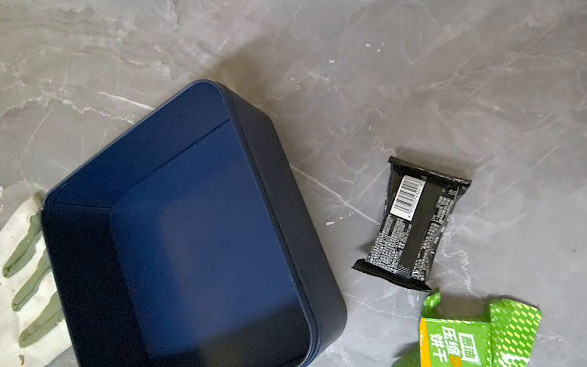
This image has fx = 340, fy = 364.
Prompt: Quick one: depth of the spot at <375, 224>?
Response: 9.3 inches

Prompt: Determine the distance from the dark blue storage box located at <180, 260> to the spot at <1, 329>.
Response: 9.0 inches

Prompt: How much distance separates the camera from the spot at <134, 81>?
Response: 13.8 inches

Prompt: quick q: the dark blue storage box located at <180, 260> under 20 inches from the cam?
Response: Yes

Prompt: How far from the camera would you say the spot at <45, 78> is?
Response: 15.9 inches

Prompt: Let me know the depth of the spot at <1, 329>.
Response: 14.5 inches

